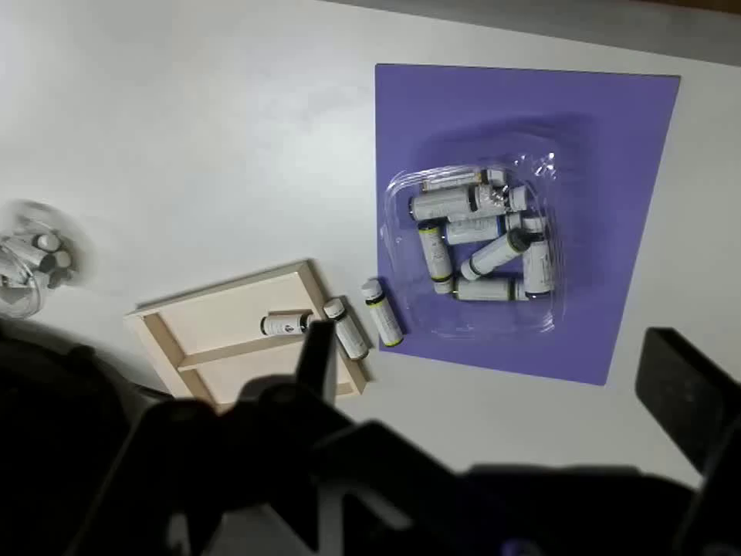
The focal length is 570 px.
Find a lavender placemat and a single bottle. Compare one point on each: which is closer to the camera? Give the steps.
Lavender placemat: pixel (613, 155), depth ~ 50.9 cm
Single bottle: pixel (382, 313), depth ~ 63.6 cm
Comparison: 50.9 < 63.6
Answer: lavender placemat
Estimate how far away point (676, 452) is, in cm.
65.5
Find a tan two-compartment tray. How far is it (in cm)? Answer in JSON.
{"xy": [221, 309], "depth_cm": 72.5}
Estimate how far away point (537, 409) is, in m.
0.674
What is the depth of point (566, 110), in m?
0.501
